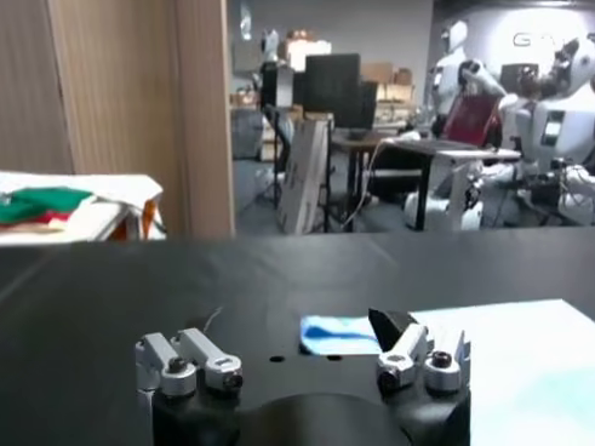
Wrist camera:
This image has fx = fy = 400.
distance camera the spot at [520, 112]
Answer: around 2.04m
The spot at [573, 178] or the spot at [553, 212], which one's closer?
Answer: the spot at [573, 178]
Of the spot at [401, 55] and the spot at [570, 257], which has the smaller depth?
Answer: the spot at [570, 257]
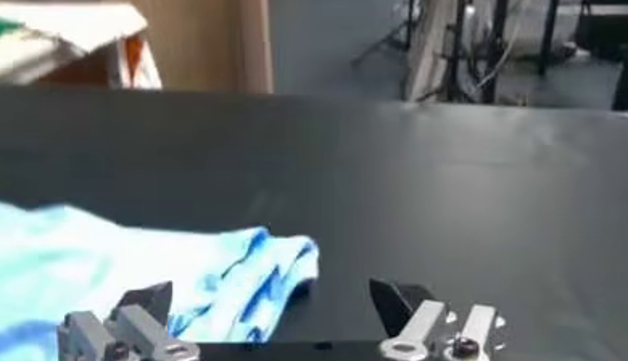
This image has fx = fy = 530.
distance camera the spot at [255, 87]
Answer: around 1.77m
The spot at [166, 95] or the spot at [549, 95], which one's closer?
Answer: the spot at [166, 95]
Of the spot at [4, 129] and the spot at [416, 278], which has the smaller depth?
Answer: the spot at [416, 278]
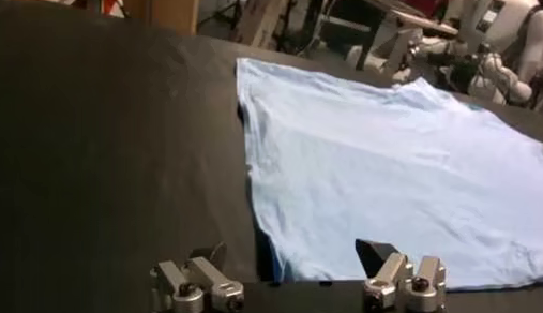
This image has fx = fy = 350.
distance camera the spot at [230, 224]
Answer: around 0.29m
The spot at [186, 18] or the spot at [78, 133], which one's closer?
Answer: the spot at [78, 133]
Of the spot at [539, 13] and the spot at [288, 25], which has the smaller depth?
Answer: the spot at [539, 13]
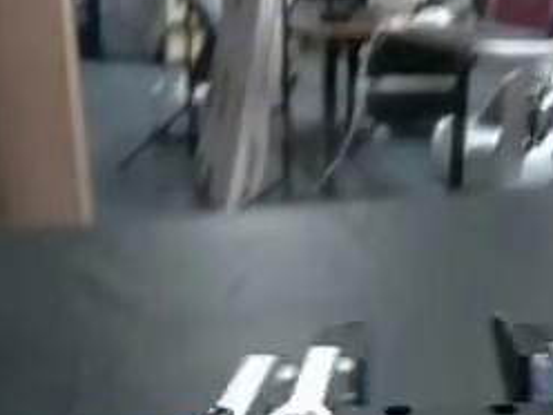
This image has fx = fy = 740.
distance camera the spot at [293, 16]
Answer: around 2.44m
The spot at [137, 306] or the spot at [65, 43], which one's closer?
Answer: the spot at [137, 306]
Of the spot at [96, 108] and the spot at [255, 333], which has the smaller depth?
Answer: the spot at [255, 333]
